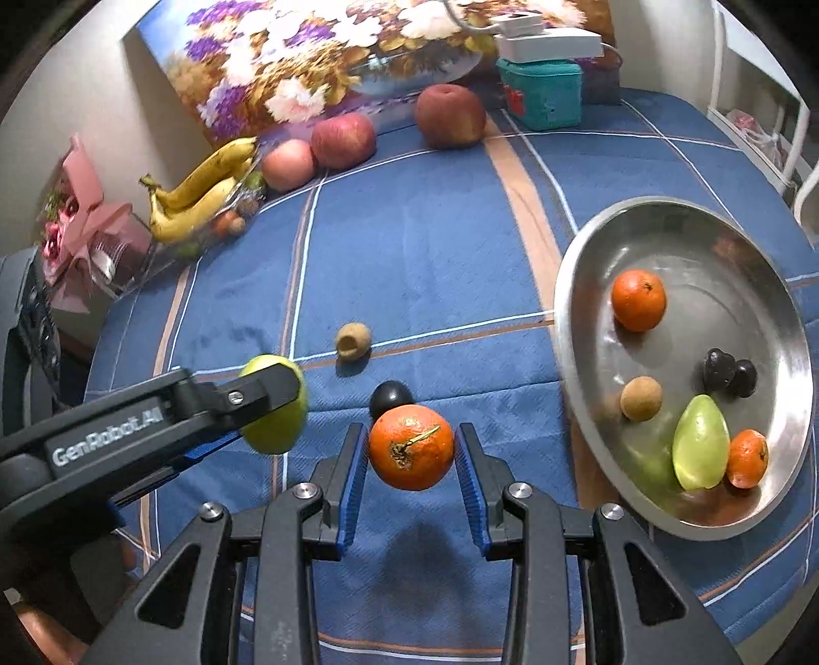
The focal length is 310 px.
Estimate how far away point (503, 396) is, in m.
0.178
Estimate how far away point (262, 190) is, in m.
0.337
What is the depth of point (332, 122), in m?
0.282
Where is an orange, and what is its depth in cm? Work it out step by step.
Pixel: (410, 439)
Edge pixels: (411, 404), (411, 490)
Apparent size = 490 - 404 = 86 px
Real size ~ 3.4 cm
Distance = focal length * real size / apparent size = 310 * 3.4 / 86 = 12.3 cm
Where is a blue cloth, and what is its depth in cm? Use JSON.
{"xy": [410, 245], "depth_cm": 23.9}
